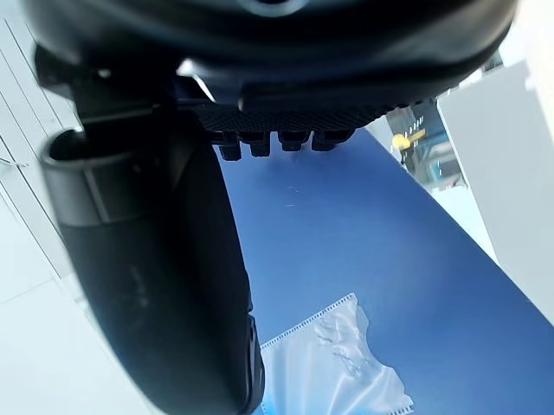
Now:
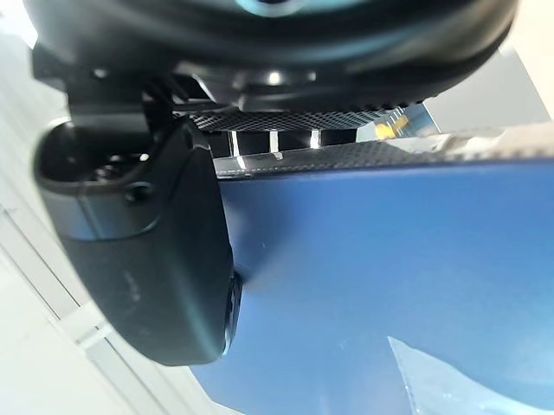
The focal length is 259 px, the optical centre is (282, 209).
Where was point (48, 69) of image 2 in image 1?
on the gripper
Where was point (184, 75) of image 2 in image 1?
on the gripper
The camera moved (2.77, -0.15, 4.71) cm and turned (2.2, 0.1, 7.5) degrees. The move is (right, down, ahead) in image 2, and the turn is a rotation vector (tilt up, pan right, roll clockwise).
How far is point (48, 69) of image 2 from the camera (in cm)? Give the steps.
In image 1: it moves with the camera, so can't triangulate
Depth ≈ 4.8 cm
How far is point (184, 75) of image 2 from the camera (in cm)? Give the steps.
In image 1: it moves with the camera, so can't triangulate
Depth ≈ 5.3 cm
